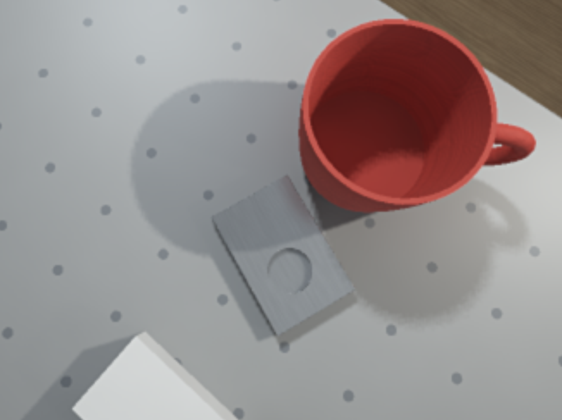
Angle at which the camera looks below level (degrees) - 82°
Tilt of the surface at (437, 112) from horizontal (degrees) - 84°
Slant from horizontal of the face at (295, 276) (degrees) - 0°
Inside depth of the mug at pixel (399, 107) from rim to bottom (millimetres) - 74mm
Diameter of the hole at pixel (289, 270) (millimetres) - 24mm
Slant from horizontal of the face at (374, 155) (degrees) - 0°
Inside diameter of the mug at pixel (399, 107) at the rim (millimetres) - 81mm
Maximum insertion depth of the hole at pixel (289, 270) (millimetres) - 4mm
